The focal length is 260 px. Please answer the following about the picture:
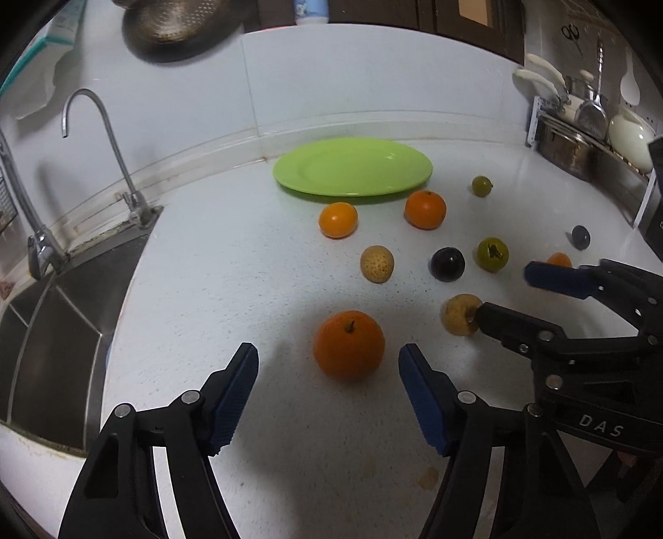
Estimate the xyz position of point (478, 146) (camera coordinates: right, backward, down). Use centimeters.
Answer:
(33.3, -43.4, -29.7)

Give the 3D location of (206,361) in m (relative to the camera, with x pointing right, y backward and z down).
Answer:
(-0.084, -0.156, 0.056)

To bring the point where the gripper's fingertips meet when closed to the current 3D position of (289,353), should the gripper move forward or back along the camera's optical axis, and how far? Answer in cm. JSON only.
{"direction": "forward", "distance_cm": 2.8}

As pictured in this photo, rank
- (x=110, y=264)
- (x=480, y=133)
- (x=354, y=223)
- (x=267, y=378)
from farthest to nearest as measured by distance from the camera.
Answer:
(x=480, y=133) → (x=110, y=264) → (x=354, y=223) → (x=267, y=378)

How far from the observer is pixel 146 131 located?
306 millimetres

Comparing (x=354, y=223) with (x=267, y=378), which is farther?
(x=354, y=223)

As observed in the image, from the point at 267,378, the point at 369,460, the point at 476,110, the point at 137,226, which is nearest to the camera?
the point at 369,460

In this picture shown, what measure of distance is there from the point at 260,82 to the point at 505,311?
454 millimetres

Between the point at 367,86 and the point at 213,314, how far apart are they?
1.479 ft

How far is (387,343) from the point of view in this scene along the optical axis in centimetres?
15.7

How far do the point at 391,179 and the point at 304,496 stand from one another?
326 millimetres

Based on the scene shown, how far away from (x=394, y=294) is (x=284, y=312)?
0.082m

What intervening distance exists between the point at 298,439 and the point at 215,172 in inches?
17.26

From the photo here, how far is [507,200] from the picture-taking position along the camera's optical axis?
0.272m

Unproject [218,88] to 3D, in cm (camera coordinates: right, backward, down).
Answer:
(-18.2, -30.3, -31.9)

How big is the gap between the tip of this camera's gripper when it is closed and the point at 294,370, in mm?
35

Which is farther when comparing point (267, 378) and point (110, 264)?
point (110, 264)

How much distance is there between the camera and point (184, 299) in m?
0.198

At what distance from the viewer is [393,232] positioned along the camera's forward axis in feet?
0.764

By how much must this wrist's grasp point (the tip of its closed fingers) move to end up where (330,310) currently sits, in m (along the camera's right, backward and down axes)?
(0.002, -0.048, -0.014)

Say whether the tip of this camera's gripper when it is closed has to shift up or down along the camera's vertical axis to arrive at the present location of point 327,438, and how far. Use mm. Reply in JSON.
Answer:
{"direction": "down", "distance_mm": 51}

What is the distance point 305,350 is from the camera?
15.9 cm

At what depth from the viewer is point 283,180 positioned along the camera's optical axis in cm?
29.4

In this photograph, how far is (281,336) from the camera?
0.168m

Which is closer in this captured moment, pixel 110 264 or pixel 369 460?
pixel 369 460

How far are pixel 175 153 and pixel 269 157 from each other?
181mm

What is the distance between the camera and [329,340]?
0.128 meters
